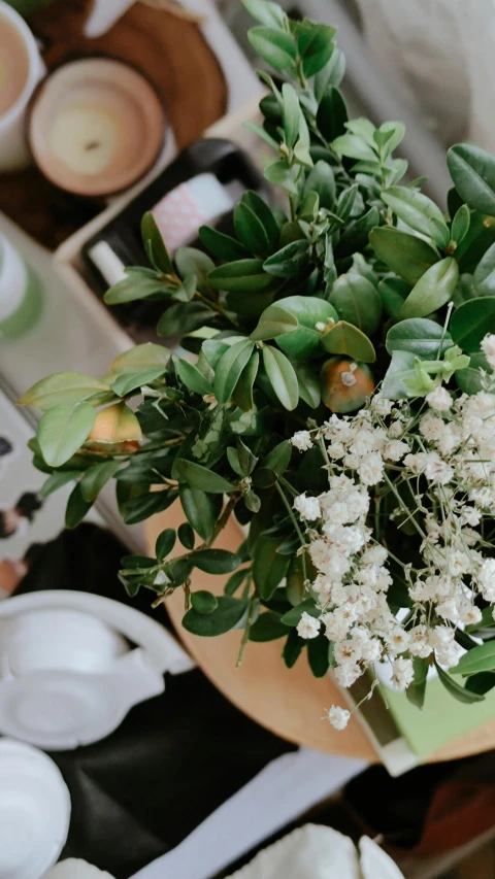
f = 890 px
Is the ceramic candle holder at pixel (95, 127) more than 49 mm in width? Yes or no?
Yes.
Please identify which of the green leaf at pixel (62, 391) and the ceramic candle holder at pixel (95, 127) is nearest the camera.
The green leaf.
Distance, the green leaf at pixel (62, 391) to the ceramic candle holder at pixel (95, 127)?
Approx. 280 mm.
